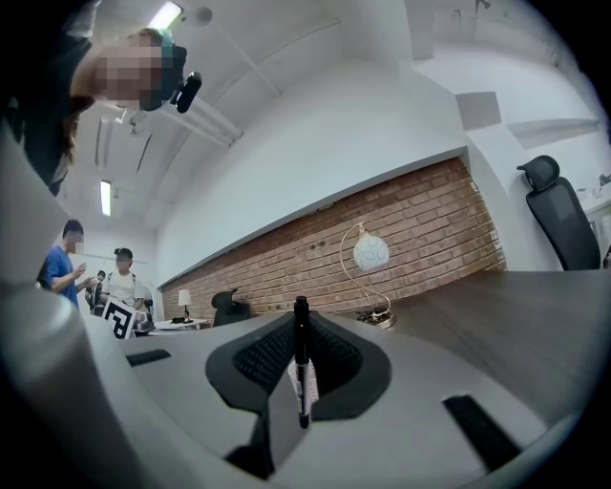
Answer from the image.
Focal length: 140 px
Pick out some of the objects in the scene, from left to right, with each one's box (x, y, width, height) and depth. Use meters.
1. white table lamp: [179, 289, 13, 34], 1.271 m
2. black office chair: [211, 288, 40, 40], 1.070 m
3. white table lamp: [340, 223, 54, 106], 0.472 m

